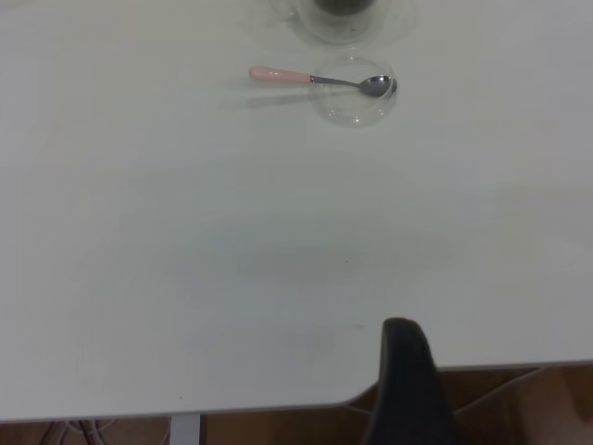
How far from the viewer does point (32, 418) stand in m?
0.451

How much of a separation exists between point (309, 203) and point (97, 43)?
30.0 centimetres

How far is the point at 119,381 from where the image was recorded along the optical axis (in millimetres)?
463

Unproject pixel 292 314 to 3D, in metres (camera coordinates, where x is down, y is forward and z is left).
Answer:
(0.073, 0.484, 0.009)

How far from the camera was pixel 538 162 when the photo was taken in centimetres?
54.5

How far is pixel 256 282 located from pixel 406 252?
5.36 inches

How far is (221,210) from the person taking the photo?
0.527m

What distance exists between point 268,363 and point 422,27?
1.301 ft

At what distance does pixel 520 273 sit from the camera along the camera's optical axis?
497mm

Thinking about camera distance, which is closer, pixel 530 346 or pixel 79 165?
pixel 530 346

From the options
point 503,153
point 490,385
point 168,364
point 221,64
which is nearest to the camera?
point 168,364

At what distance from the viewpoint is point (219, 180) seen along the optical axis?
542 millimetres

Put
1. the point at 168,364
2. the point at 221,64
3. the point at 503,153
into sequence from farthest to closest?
the point at 221,64 → the point at 503,153 → the point at 168,364

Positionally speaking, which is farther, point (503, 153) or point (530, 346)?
point (503, 153)

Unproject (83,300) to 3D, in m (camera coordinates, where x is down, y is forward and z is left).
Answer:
(0.062, 0.492, 0.188)

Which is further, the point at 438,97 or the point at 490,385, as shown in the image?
the point at 490,385

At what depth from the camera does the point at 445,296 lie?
489 mm

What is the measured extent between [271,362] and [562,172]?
324mm

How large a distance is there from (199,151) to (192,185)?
3.9 cm

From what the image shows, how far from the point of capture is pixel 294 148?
556 millimetres

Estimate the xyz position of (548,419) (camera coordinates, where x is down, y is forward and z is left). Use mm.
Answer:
(459, 1383, -591)

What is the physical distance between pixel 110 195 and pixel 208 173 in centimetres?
9.2

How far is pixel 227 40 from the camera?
2.023 ft
